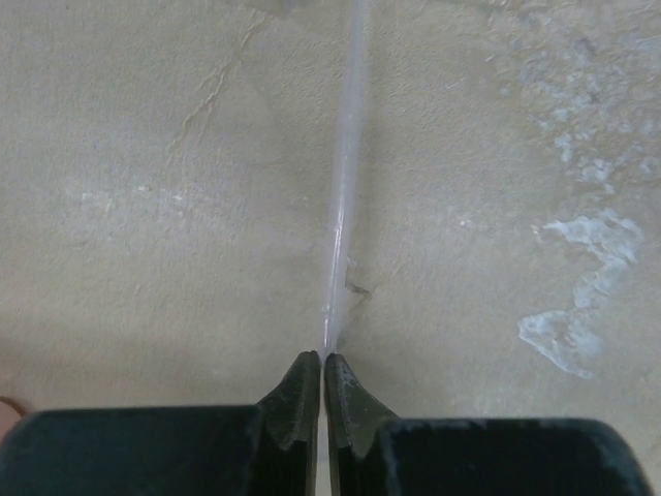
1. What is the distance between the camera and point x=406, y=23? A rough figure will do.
It's 15 cm away.
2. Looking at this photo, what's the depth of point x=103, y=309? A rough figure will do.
Somewhere near 17 cm.
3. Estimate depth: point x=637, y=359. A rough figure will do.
About 16 cm from the camera.
